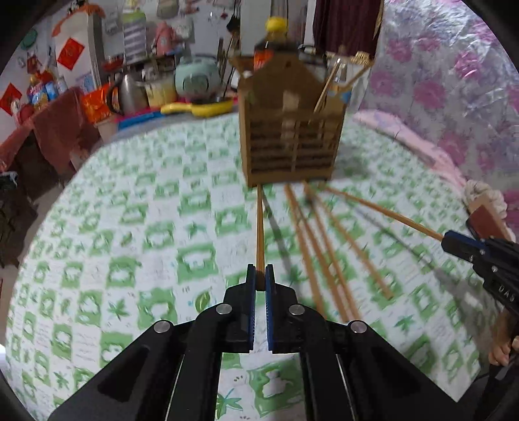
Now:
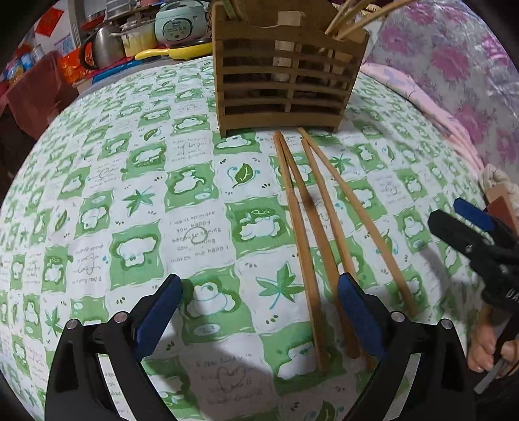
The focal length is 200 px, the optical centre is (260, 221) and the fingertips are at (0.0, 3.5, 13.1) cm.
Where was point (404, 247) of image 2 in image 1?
[380, 254]
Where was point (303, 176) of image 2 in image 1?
[305, 214]
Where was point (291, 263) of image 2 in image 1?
[299, 265]
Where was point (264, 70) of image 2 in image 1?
[276, 143]
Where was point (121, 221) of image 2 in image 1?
[183, 242]
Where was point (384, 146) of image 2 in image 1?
[367, 186]
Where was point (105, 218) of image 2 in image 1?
[169, 239]
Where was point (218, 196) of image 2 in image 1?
[251, 227]
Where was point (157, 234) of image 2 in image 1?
[212, 250]
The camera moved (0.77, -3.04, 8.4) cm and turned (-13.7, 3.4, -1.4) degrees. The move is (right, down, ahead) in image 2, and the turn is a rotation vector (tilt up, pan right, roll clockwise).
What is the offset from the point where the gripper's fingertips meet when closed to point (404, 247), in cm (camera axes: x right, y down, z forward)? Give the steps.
Match in image 1: (380, 254)
Lens distortion: too large to triangulate
Depth ≈ 14.1 cm
Right of the camera ≈ 12.6 cm
Down from the camera ≈ 2.3 cm
Offset = (right, down, depth) − fingertips = (12.6, 2.3, 14.1) − (0.0, 3.5, 13.1) = (12.6, -1.2, 1.0) cm
Would closing now pinch that exact spot? no
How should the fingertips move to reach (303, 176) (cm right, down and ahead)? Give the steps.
Match in image 1: (305, 214)
Lens distortion: too large to triangulate
Depth ≈ 16.8 cm
Right of the camera = (x − centre x) × depth ÷ focal length = (303 − 260) × 16.8 ÷ 200 = 3.6 cm
Down from the camera = (y − centre y) × depth ÷ focal length = (176 − 221) × 16.8 ÷ 200 = -3.8 cm
Offset = (right, down, depth) − fingertips = (3.6, -3.8, 16.8) − (0.0, 3.5, 13.1) = (3.6, -7.3, 3.7) cm
Would closing now pinch that exact spot? no
